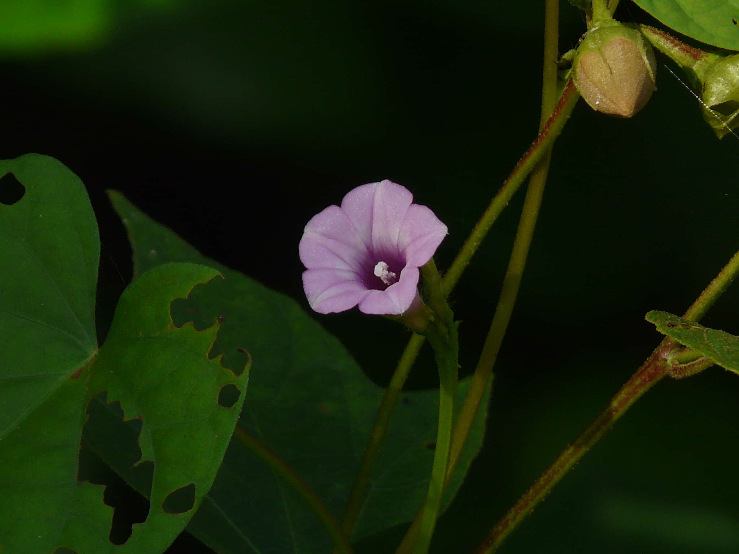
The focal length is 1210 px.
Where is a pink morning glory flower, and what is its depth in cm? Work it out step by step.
Pixel: (368, 250)
Edge pixels: (308, 299), (425, 206)
Size in pixels = sqrt((425 - 308)**2 + (299 - 206)**2) = 149 px
True size ~ 1.6 cm
Distance = focal length * true size / size in pixels = 1210 * 1.6 / 149 = 13.0 cm
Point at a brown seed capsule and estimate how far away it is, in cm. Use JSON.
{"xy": [615, 70], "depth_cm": 12.3}
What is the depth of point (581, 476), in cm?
17.5
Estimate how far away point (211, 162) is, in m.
0.17
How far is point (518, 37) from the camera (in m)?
0.18
